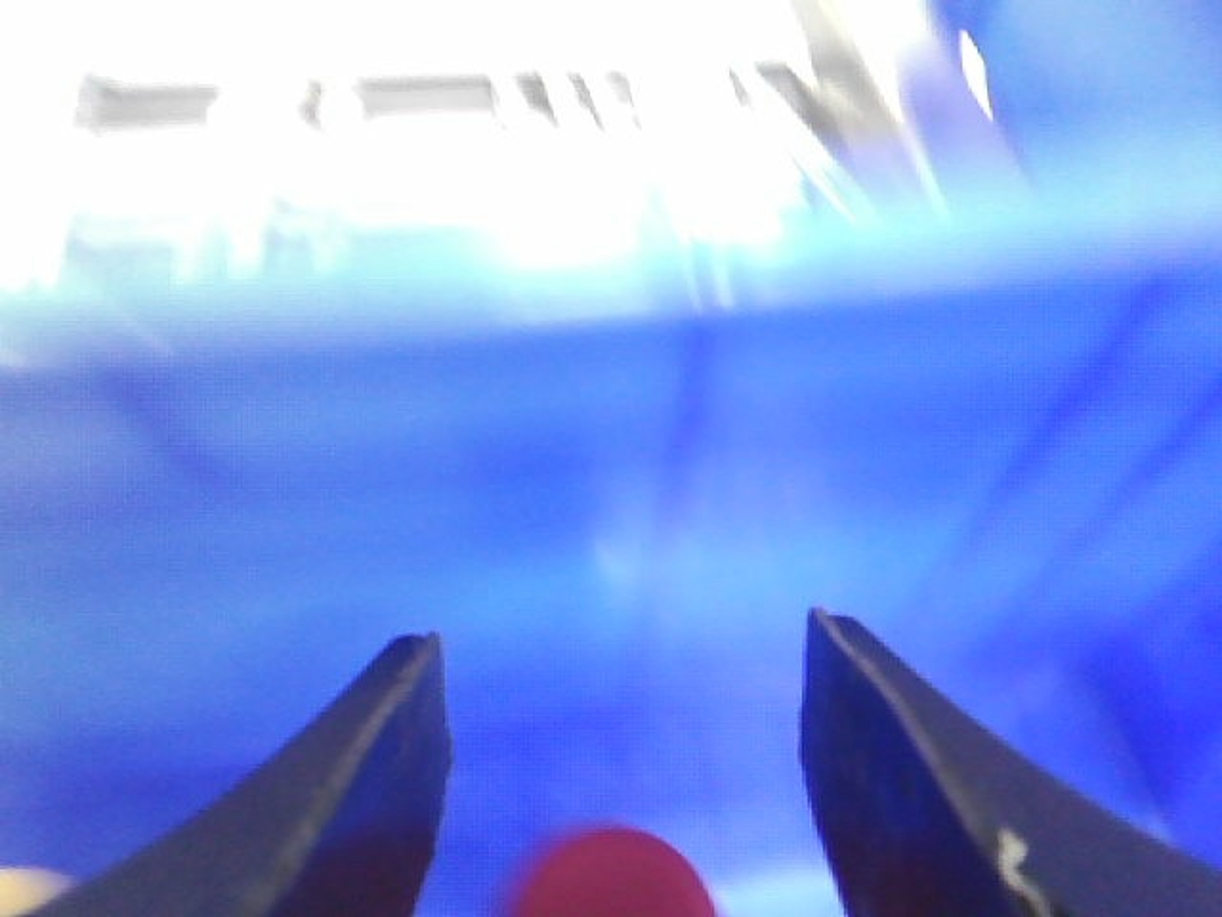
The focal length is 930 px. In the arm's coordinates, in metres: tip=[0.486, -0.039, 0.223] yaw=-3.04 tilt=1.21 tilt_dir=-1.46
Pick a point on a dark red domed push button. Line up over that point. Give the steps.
Dark red domed push button: at (604, 870)
Where the gripper would land: (640, 906)
Gap right in the image ≈ -0.006 m
Gap up in the image ≈ 0.007 m
Image right, in the arm's axes = (cos(yaw), sin(yaw)) = (cos(-3.04), sin(-3.04)) = (-0.995, -0.101)
Image up, in the arm's axes = (-sin(yaw), cos(yaw)) = (0.101, -0.995)
Move = gap right × image right + gap up × image up = -0.006 × (-0.995, -0.101) + 0.007 × (0.101, -0.995) = (0.007, -0.006) m
Goal = tip + move = (0.486, -0.039) + (0.007, -0.006) = (0.493, -0.045) m
Distance to move = √(0.007² + (-0.006)²) = 0.009 m
Already lined up (within 0.02 m)? 0.009 < 0.02, so yes
